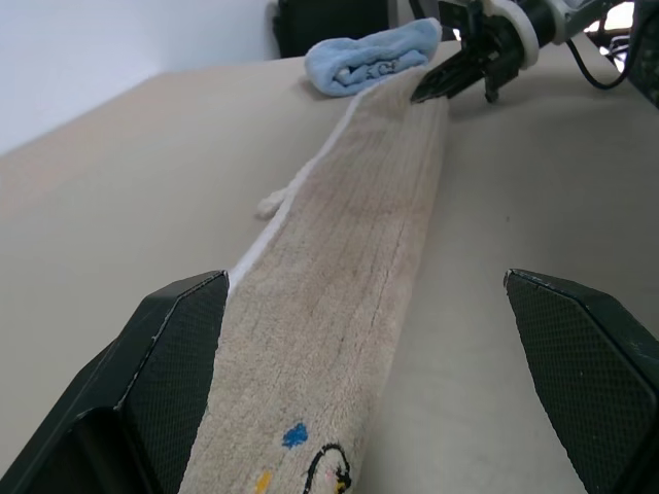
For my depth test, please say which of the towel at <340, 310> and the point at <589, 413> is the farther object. the towel at <340, 310>
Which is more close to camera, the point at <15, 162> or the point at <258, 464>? the point at <258, 464>
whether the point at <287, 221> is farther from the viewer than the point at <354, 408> yes
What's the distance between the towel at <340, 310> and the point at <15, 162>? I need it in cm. 56.3 centimetres
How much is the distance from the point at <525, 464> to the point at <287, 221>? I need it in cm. 18.7 centimetres
